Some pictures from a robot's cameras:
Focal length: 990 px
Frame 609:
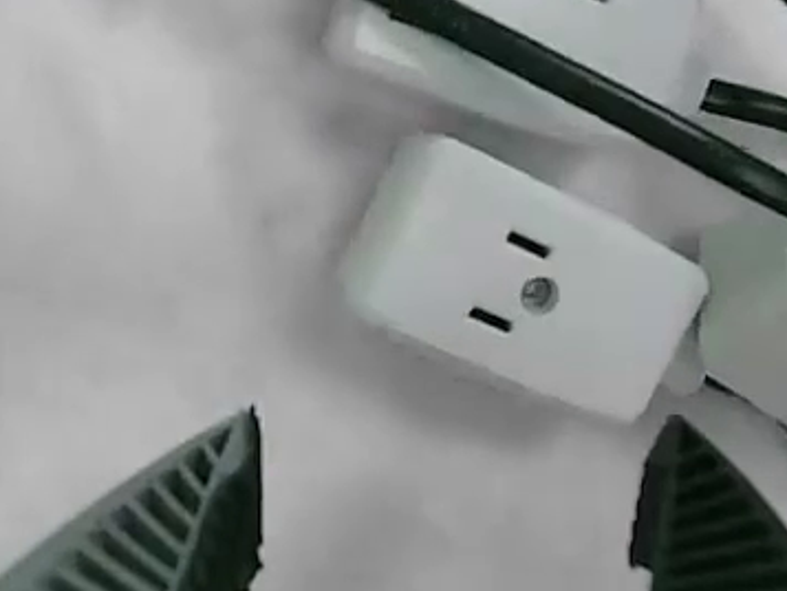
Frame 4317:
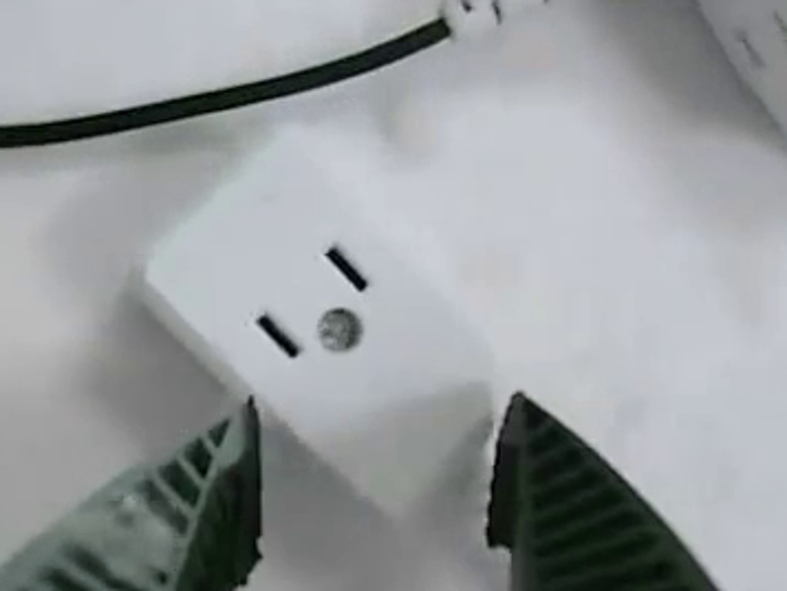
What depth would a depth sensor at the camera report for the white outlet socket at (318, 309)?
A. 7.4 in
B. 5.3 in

B

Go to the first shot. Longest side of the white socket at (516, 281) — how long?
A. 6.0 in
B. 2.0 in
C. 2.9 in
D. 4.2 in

B

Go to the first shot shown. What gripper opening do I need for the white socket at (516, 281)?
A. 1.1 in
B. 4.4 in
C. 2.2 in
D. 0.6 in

A

